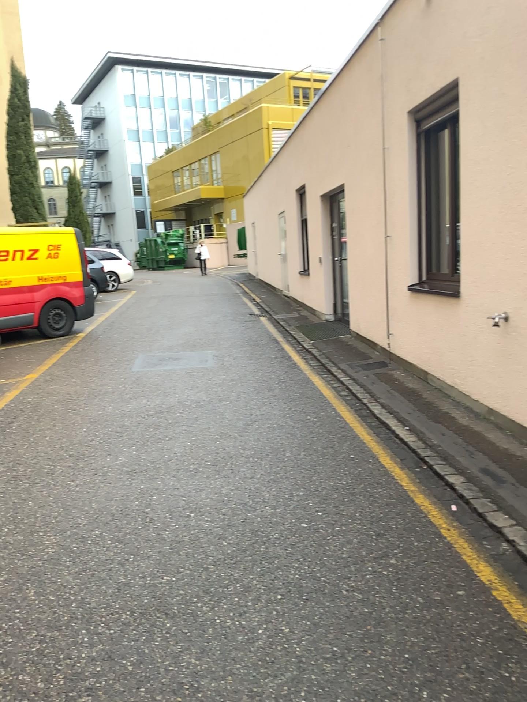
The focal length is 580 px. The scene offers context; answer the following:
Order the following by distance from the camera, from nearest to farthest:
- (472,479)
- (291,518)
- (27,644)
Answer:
(27,644) → (291,518) → (472,479)

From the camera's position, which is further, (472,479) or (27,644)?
(472,479)

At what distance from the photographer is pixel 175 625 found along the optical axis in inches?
94.1

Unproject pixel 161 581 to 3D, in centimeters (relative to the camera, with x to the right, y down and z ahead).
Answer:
(-46, 110, 269)

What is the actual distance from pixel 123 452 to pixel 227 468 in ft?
2.85

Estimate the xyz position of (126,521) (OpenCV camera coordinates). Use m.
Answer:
(-0.77, 1.00, 3.29)

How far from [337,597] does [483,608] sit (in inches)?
23.7

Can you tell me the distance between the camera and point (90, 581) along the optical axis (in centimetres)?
272

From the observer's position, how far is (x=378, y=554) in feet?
9.43

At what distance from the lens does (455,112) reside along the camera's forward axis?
4785 millimetres

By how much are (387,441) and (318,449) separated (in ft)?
1.74

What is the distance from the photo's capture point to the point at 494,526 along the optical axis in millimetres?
3051

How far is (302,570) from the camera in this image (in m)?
2.75

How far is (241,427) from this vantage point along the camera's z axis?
477cm

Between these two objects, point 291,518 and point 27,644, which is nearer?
point 27,644

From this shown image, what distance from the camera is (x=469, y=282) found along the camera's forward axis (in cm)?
469

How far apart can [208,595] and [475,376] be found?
120 inches

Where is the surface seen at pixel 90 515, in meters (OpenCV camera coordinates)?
(-0.99, 0.99, 3.36)

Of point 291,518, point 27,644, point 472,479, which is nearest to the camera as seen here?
point 27,644

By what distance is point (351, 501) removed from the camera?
3.45 m

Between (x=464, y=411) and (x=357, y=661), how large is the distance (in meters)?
3.04

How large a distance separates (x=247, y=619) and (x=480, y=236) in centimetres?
332
